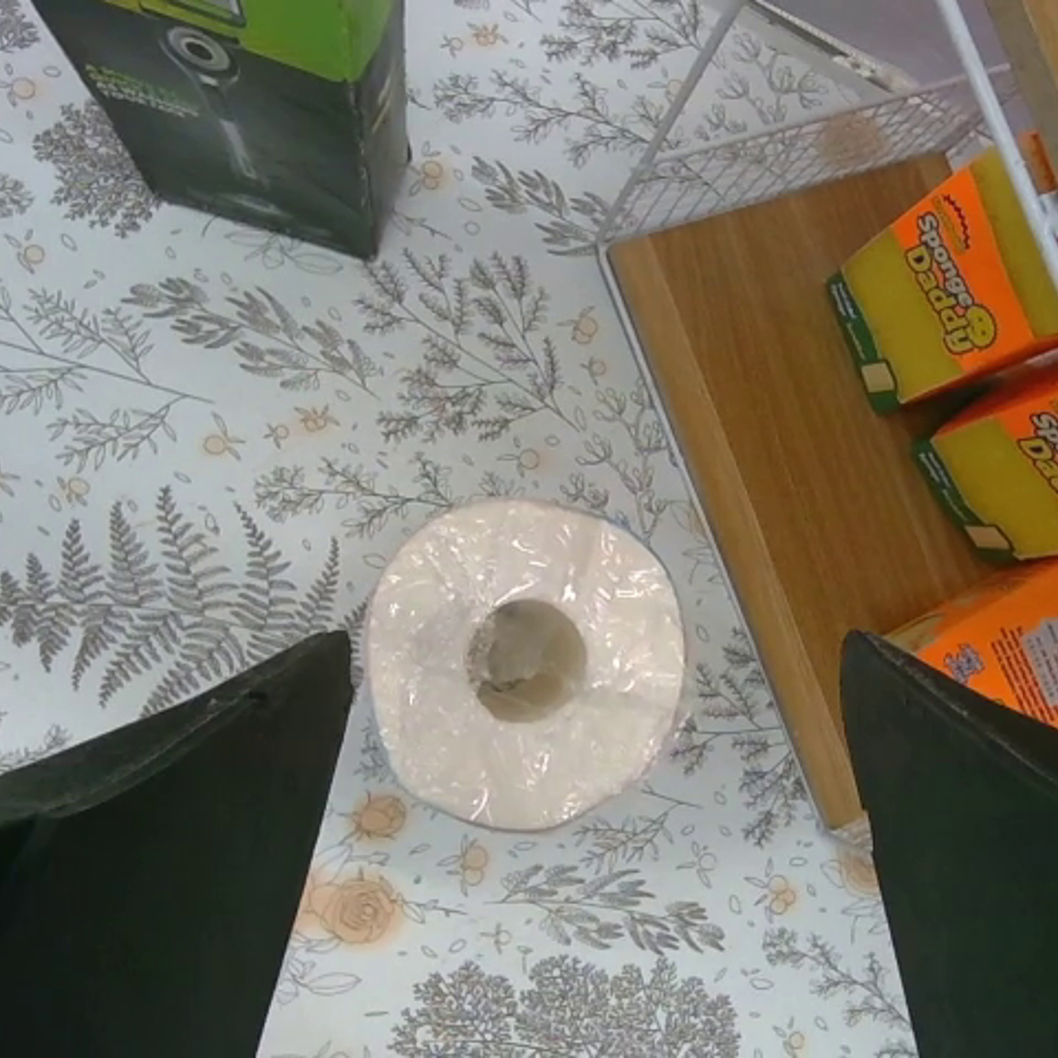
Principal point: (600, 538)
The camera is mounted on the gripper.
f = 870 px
Give the position of the white roll in the camera frame (x forward, y left, z up), in meters.
(0.289, 0.026, -0.035)
